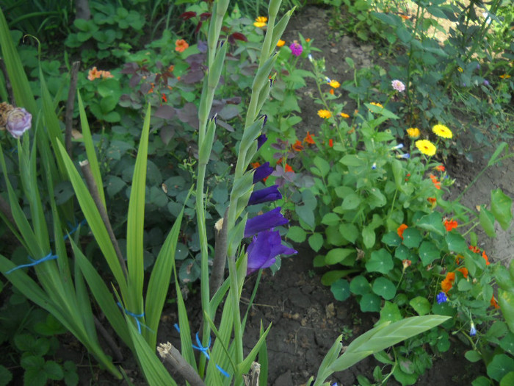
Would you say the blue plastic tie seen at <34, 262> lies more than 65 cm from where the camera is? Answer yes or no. Yes
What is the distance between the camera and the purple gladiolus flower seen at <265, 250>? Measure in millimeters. 1140
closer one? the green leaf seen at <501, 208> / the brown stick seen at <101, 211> brown stick
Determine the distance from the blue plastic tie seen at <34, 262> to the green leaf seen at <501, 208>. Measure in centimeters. 115.7
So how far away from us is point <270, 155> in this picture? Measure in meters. 2.151
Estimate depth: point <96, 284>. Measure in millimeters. 1498
